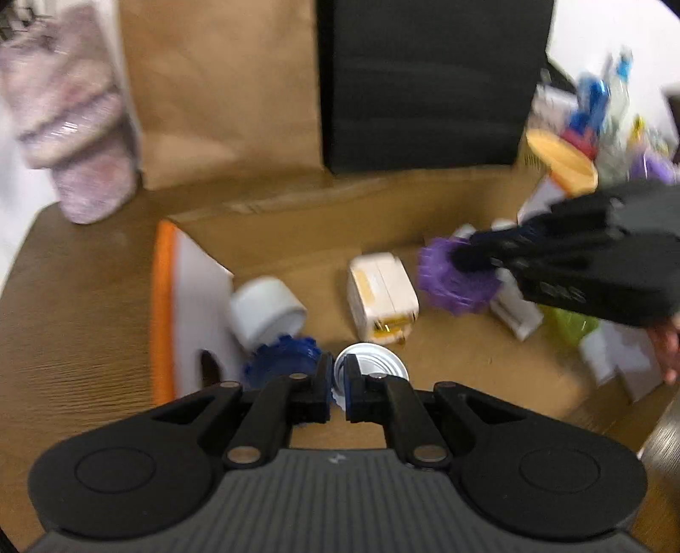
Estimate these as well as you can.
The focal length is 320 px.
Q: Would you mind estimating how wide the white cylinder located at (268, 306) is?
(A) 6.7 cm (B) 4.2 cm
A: (B) 4.2 cm
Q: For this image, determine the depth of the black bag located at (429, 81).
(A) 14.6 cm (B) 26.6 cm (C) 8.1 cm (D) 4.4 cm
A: (B) 26.6 cm
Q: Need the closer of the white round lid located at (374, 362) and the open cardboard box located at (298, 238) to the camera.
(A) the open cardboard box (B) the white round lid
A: (B) the white round lid
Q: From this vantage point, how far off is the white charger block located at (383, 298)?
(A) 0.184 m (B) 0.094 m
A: (A) 0.184 m
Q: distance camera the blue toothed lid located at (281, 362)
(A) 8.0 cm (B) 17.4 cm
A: (B) 17.4 cm
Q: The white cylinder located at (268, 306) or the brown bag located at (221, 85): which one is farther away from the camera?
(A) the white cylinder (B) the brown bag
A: (B) the brown bag
